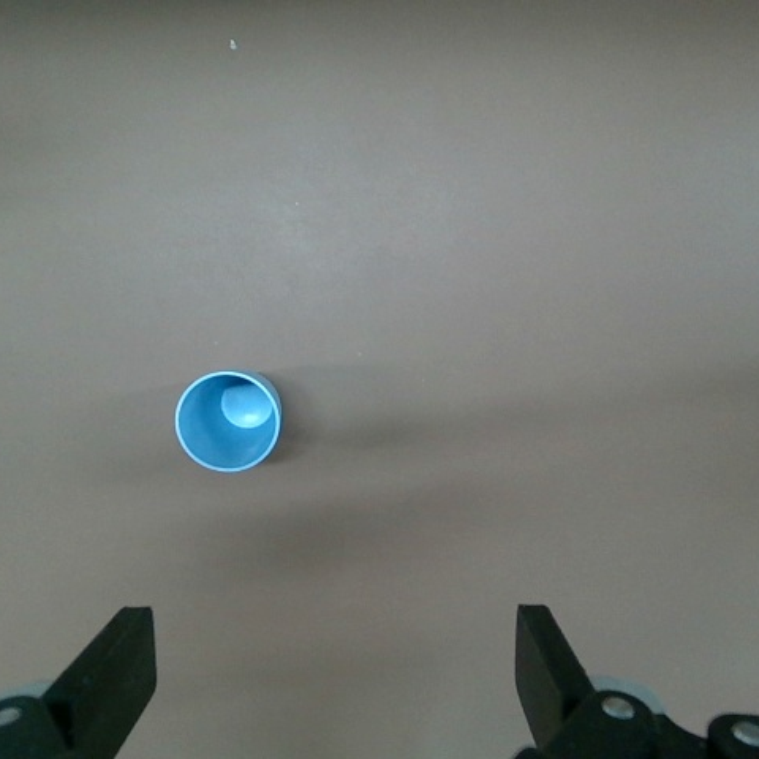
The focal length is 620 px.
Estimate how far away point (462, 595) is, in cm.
60.5
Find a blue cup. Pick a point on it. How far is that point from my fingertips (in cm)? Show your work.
Where the fingertips would meet: at (338, 618), depth ≈ 16.4 cm
Blue cup: at (230, 410), depth ≈ 55.9 cm
Ahead = object depth - fingertip depth = 55.9 - 16.4 = 39.5 cm
Right of the fingertips ≈ -12.3 cm
Down from the fingertips ≈ -4.0 cm
Straight-line distance = √(ahead² + right² + down²) = √(39.5² + (-12.3)² + (-4.0)²) = 41.6 cm
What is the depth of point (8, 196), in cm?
52.4
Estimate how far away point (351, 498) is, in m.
0.59
